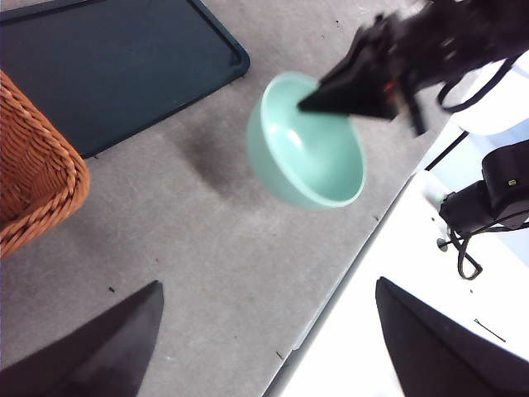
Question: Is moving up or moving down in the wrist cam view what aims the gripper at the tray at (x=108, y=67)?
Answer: up

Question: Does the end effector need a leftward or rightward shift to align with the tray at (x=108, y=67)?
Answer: left

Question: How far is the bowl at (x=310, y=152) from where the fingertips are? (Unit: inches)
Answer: approx. 11.2 in

